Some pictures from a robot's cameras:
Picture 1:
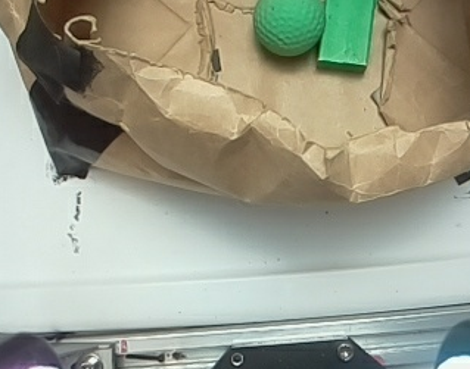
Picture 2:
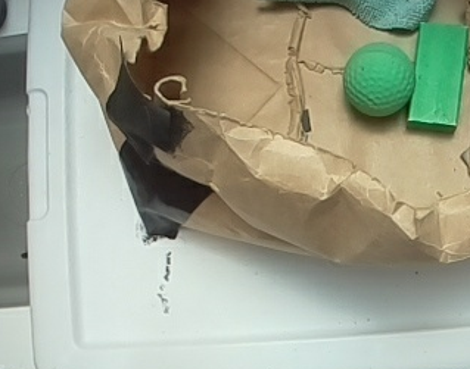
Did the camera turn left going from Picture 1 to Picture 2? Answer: Yes.
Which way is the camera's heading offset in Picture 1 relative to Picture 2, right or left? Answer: Right.
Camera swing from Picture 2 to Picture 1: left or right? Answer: Right.
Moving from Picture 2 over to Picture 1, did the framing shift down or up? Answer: Down.
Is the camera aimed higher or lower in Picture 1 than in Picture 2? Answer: Lower.
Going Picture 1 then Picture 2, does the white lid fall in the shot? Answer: Yes.
